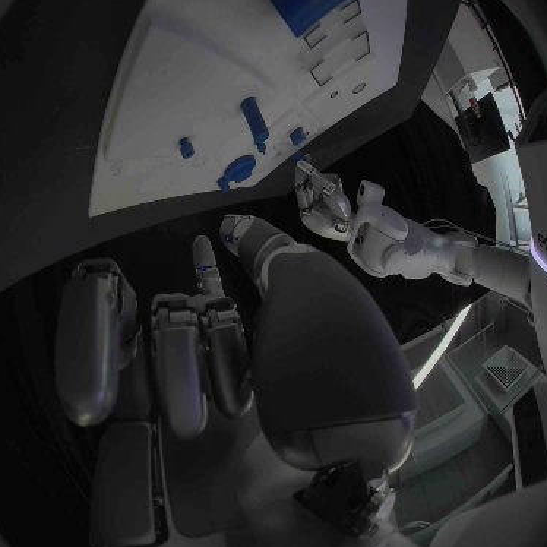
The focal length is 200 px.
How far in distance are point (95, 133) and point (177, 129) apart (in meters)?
0.075

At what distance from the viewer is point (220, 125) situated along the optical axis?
17.9 centimetres

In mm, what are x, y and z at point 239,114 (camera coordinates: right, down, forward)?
(-34, -136, 181)

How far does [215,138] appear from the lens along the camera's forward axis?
0.645ft

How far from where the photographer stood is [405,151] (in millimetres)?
1104

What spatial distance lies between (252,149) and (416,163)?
144.0 cm

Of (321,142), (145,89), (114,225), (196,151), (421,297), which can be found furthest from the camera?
(421,297)

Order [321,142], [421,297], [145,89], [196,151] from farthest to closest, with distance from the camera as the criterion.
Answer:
1. [421,297]
2. [321,142]
3. [196,151]
4. [145,89]

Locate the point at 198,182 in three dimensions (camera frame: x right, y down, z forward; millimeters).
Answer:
(-126, -125, 305)

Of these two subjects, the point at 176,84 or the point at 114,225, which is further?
the point at 114,225

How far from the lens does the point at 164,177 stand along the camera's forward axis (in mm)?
226

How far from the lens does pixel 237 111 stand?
175 mm

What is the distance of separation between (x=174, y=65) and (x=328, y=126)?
1.135ft

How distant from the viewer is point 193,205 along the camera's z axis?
40.4 centimetres

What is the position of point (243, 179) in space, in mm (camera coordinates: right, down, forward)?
(-55, -143, 351)

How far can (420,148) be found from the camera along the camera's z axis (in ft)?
3.627

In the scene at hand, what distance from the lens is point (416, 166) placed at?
1.142 meters

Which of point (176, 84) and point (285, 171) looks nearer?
point (176, 84)

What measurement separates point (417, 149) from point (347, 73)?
1415 millimetres

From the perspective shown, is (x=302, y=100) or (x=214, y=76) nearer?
(x=214, y=76)

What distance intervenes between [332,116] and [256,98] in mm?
216

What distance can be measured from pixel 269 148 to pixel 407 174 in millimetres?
1295

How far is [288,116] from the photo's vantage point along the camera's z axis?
10.00 inches
